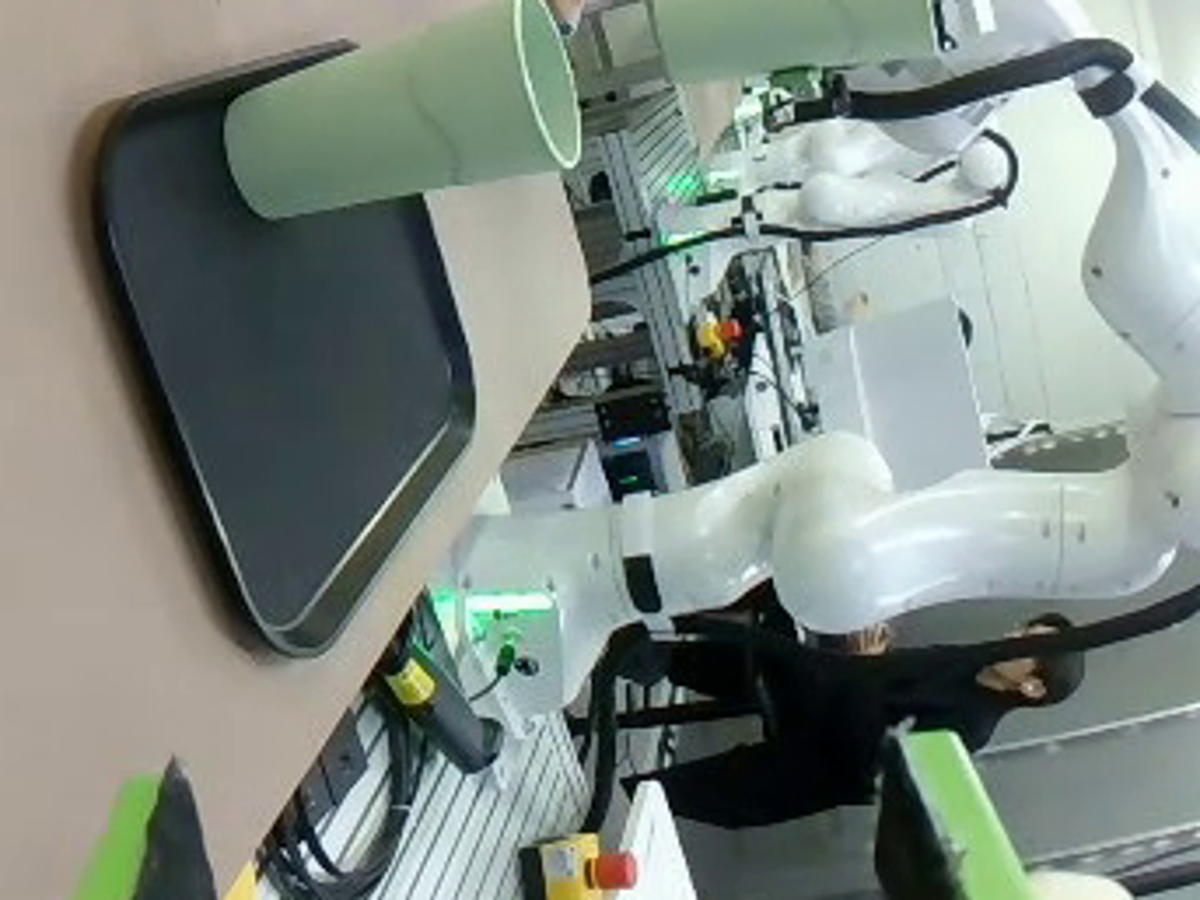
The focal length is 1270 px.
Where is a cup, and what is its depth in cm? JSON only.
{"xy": [467, 99], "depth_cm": 54.9}
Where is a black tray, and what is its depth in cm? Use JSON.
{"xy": [302, 362], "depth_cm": 63.2}
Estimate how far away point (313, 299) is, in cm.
65.7
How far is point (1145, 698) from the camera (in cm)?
391.4
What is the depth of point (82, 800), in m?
0.410
